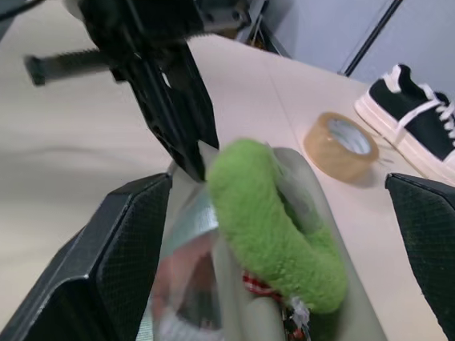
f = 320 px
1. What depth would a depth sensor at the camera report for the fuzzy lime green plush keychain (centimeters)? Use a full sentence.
Seen from the camera, the fuzzy lime green plush keychain lies at a depth of 9.2 cm.
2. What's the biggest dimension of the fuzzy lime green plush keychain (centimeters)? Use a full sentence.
Measured along its longest side, the fuzzy lime green plush keychain is about 6.2 cm.
